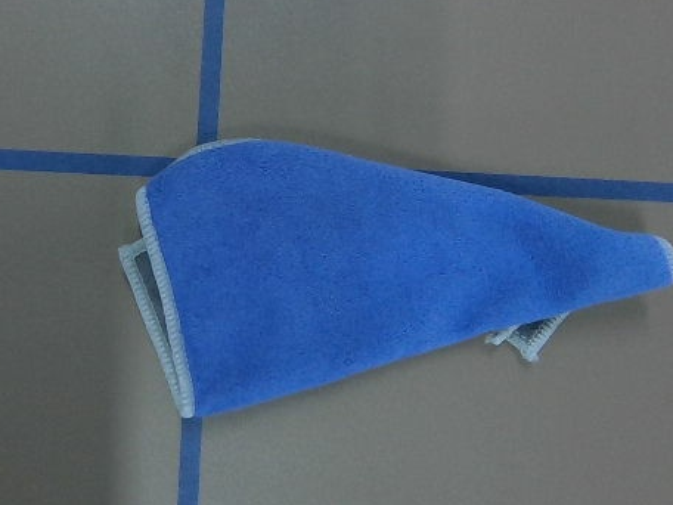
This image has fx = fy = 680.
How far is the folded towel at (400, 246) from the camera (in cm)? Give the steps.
Actual size: about 21.5 cm
Opposite edges: (135, 293), (572, 216)
Size in the image = sqrt((572 - 135)^2 + (293 - 216)^2) = 444 px
Distance = focal length * actual size / size in the image = 680 * 21.5 / 444 = 32.9 cm
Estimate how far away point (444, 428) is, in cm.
34.3
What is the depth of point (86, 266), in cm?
33.6
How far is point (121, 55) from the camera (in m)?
0.339
